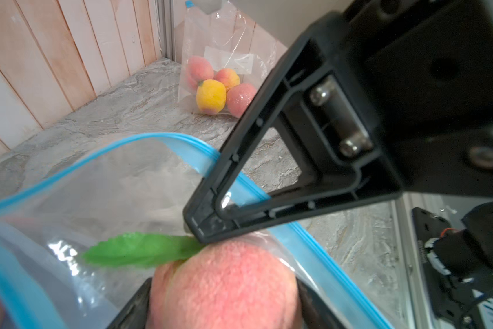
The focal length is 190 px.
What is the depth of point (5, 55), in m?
0.30
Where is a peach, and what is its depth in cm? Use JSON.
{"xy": [225, 297], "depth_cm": 6.5}
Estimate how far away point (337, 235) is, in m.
0.35
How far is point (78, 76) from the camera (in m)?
0.41
